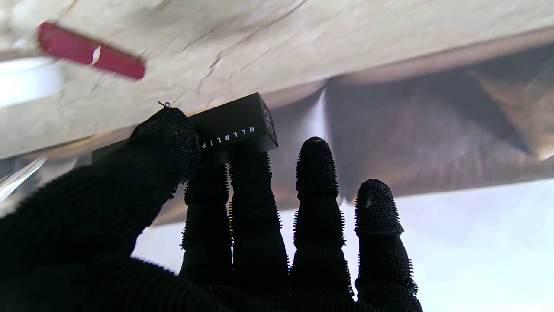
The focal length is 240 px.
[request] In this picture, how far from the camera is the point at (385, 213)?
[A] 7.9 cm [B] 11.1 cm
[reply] [B] 11.1 cm
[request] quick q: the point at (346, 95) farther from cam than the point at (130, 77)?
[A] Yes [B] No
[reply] [A] Yes
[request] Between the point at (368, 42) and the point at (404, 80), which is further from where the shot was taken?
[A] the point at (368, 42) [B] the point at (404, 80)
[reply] [B] the point at (404, 80)
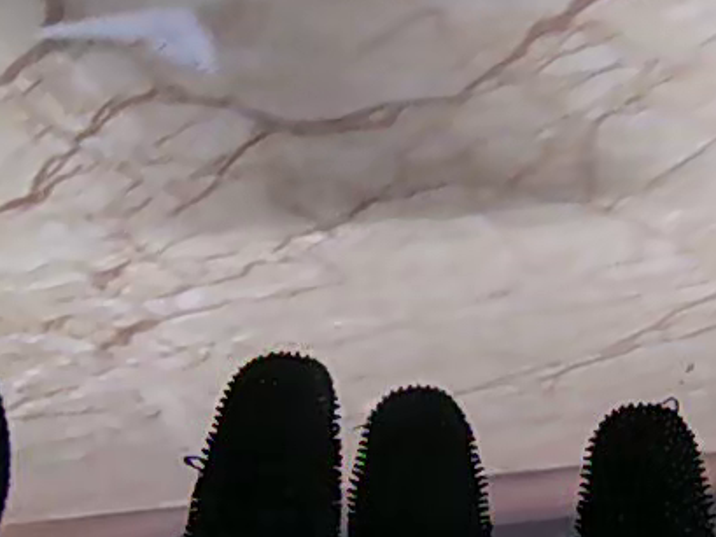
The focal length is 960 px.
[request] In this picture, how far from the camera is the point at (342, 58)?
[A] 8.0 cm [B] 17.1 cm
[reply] [B] 17.1 cm
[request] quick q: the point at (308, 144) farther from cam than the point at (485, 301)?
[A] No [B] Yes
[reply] [A] No
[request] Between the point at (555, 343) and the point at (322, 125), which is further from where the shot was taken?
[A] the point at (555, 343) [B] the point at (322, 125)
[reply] [A] the point at (555, 343)
